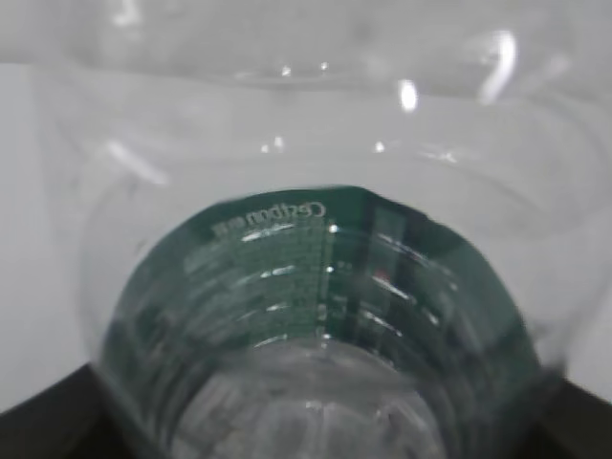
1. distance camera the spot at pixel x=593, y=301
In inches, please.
7 inches
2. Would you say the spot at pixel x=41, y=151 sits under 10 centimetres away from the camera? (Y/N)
N
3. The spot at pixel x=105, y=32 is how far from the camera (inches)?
14 inches
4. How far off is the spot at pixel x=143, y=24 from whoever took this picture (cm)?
36 centimetres
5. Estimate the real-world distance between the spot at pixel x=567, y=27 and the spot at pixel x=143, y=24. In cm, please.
31 centimetres
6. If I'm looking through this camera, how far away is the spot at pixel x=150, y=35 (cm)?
37 centimetres
